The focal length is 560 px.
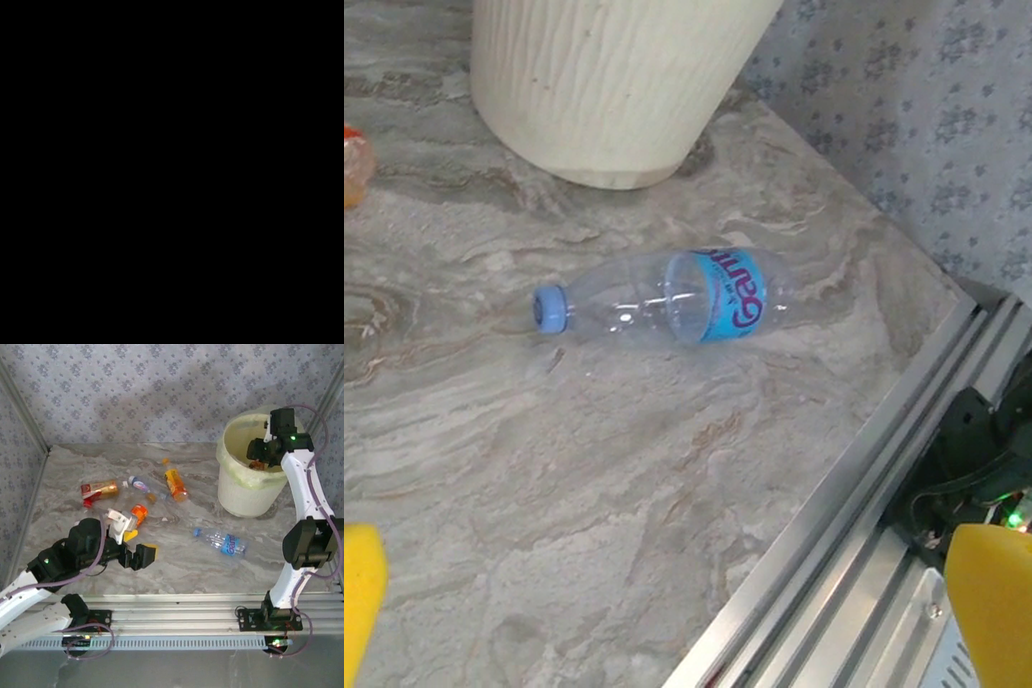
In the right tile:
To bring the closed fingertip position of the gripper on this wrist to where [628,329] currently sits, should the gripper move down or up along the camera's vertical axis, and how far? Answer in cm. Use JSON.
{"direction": "up", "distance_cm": 4.6}

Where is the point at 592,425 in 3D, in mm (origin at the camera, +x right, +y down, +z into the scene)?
(-65, 56, 379)

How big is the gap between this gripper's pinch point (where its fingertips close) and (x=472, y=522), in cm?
26.2

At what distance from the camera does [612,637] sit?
31.6 cm

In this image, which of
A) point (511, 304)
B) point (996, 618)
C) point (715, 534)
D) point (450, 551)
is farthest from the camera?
point (511, 304)

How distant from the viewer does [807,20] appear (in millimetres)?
714

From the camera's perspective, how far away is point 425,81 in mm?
484

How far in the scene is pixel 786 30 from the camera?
2.414ft

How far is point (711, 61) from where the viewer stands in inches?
16.60

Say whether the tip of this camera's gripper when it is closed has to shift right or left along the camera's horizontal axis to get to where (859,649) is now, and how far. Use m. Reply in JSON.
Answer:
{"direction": "right", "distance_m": 0.118}

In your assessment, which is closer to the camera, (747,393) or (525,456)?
(525,456)

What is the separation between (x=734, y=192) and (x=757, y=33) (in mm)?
169

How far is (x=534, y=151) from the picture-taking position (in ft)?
1.548

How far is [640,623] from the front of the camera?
1.071ft

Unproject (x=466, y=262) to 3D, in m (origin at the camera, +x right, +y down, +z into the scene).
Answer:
(-0.163, -0.061, 0.405)

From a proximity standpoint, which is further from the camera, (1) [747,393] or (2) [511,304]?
(1) [747,393]

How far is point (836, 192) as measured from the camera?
669 millimetres

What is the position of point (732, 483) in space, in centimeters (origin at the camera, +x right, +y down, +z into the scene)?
(3.1, 9.9, 40.2)

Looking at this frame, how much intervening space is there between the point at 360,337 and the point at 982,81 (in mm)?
669

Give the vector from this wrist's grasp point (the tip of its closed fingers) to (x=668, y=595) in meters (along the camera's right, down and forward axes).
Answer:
(-0.008, 0.119, 0.250)

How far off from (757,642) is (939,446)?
9.67 inches

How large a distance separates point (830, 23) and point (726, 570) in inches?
25.80

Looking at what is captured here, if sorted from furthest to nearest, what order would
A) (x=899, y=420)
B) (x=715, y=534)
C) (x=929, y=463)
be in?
(x=899, y=420)
(x=929, y=463)
(x=715, y=534)

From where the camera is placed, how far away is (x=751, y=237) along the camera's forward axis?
55.8 centimetres

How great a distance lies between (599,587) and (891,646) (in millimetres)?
210

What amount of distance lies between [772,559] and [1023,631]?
12.87 inches

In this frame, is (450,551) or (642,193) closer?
(450,551)
